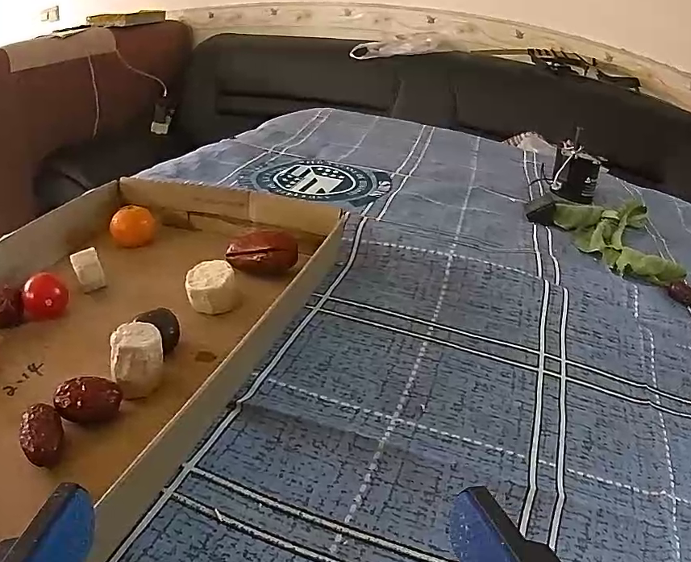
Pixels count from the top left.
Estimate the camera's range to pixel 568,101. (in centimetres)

122.8 centimetres

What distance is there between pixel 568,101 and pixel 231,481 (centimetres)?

137.8 centimetres

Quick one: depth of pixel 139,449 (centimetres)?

19.0 centimetres

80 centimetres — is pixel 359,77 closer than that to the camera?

No

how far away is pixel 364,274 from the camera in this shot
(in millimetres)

344 millimetres

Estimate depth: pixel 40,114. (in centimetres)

129.2 centimetres

